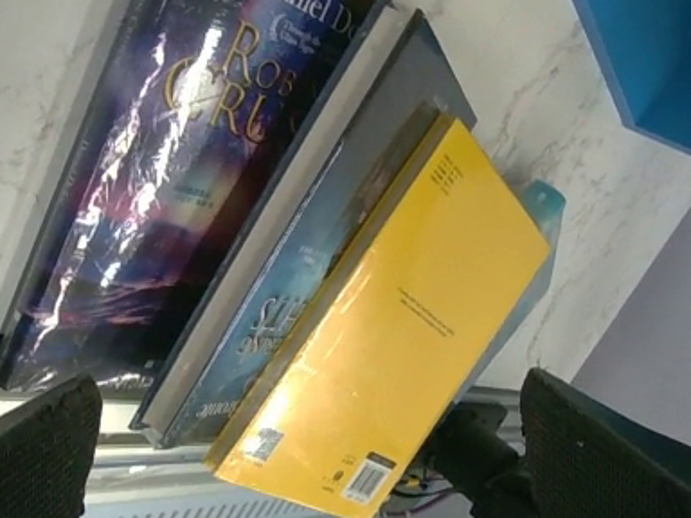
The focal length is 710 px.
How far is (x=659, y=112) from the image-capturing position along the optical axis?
57.6 cm

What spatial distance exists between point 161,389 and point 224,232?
0.254 ft

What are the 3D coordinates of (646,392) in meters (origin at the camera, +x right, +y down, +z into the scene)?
(0.362, 0.162, 0.856)

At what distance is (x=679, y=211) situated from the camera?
0.814 metres

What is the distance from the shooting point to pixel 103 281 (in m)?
0.295

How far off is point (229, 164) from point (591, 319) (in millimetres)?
604

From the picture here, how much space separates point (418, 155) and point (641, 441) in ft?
0.893

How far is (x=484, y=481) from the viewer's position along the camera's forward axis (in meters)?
0.611

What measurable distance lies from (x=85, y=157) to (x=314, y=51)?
109mm

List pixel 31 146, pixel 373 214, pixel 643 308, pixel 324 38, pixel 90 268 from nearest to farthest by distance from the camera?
pixel 31 146
pixel 90 268
pixel 324 38
pixel 373 214
pixel 643 308

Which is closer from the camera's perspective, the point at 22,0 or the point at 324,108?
the point at 22,0

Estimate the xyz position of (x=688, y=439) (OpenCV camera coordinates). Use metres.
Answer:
(0.397, 0.211, 0.822)

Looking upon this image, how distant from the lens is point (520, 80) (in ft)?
1.535

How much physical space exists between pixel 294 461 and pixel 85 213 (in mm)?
179

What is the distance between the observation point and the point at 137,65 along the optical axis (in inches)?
10.29

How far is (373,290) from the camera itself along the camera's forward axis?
0.365m

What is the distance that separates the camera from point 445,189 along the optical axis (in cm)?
37.1

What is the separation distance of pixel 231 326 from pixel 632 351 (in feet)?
2.306

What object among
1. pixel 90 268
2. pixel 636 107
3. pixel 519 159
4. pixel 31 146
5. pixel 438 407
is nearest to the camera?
pixel 31 146

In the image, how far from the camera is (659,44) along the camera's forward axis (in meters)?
0.540

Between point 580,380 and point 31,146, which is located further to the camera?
point 580,380

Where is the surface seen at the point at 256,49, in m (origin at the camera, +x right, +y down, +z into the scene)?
(-0.037, -0.086, 0.290)

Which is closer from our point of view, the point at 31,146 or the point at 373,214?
the point at 31,146
